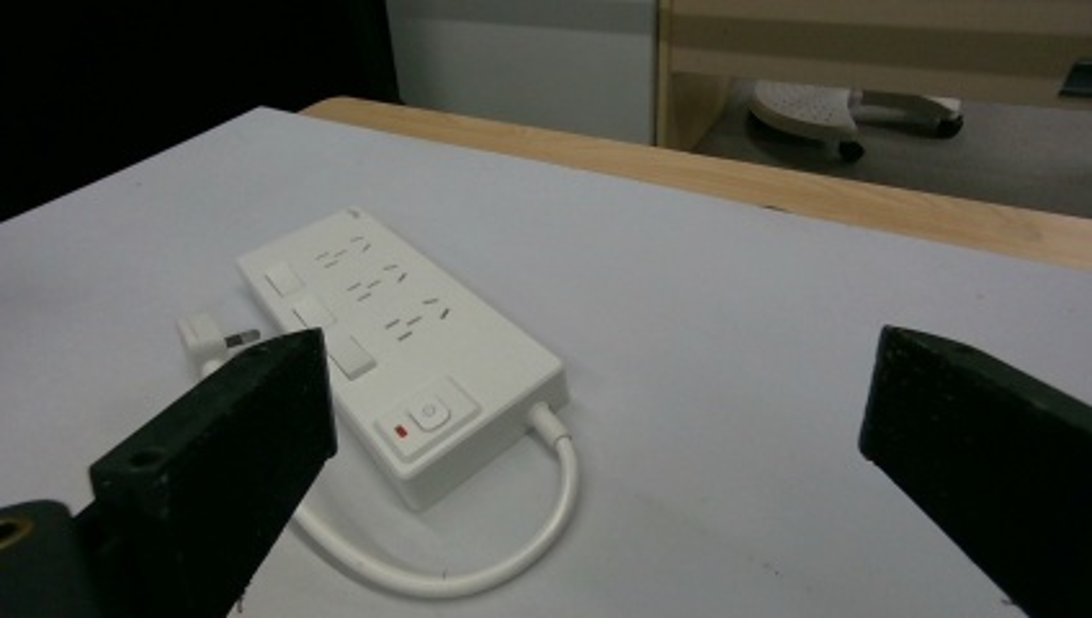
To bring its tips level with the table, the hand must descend 13 cm.
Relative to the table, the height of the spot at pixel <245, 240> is 0 cm.
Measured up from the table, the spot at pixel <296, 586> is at 0 cm.
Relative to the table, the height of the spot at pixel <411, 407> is 3 cm.
